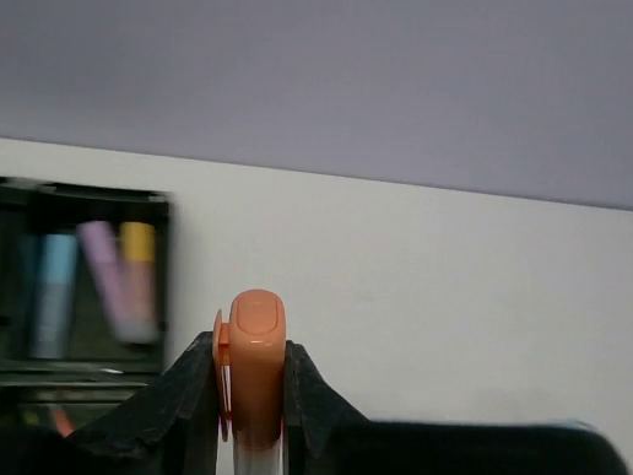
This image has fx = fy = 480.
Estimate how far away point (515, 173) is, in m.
0.553
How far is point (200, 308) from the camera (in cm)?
44.7
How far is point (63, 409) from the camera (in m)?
0.382
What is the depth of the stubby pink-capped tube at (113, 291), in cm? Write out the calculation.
Actual size ≈ 11.4 cm
Edges: (92, 221), (129, 341)
Size in the image = sqrt((129 - 92)^2 + (341 - 221)^2) = 126 px
Distance = focal length * actual size / size in the image = 480 * 11.4 / 126 = 43.4 cm
